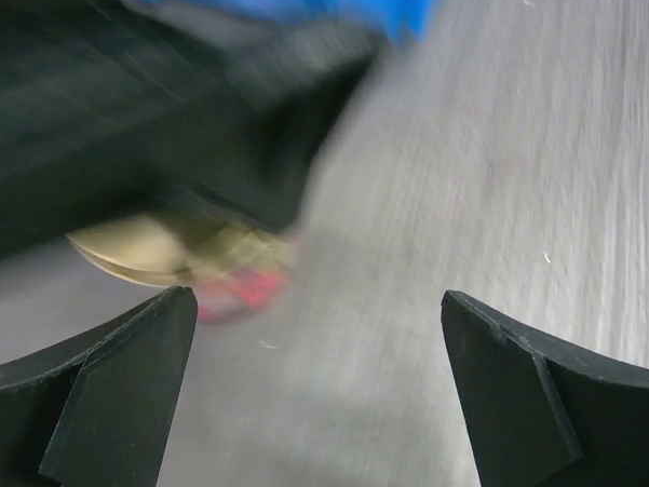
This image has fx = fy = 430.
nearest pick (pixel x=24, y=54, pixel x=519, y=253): pixel x=24, y=54
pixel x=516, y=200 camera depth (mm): 225
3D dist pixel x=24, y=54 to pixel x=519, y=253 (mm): 210
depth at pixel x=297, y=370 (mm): 194
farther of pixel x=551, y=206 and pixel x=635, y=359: pixel x=551, y=206
